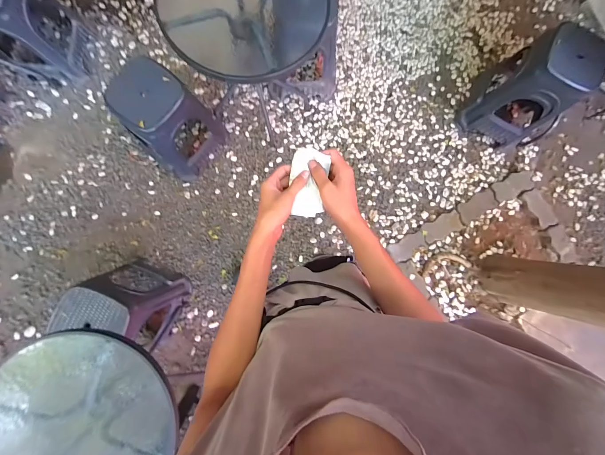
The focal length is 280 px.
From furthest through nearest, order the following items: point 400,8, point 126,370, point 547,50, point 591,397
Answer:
point 400,8 > point 547,50 > point 126,370 > point 591,397

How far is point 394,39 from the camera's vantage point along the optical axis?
68.97 inches

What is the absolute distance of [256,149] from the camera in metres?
1.624

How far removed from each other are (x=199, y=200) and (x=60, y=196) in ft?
2.636

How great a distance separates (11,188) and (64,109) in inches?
21.03

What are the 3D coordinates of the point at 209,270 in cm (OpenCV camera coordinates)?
(-52.6, 24.5, 159.0)

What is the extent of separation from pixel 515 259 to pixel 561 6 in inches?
70.47

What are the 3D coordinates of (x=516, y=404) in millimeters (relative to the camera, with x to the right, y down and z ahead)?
(145, 119, 190)

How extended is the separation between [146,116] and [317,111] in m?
0.918

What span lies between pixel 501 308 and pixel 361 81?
5.142 ft

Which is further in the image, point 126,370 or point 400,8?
point 400,8

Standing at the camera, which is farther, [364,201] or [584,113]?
[584,113]

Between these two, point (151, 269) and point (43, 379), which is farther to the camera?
point (151, 269)

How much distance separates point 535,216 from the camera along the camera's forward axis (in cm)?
162.2

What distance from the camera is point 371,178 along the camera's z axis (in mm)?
1616

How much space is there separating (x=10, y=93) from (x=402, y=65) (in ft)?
7.811

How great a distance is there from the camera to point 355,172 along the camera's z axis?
1.611 metres

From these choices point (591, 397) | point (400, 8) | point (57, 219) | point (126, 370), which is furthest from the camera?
point (400, 8)

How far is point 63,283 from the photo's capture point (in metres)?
1.576

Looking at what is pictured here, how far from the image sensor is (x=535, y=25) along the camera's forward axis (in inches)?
72.46

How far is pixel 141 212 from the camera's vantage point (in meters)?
1.586

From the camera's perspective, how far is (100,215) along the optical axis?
159.0 cm

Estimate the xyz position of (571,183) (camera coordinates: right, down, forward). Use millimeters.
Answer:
(1701, -279, 1778)
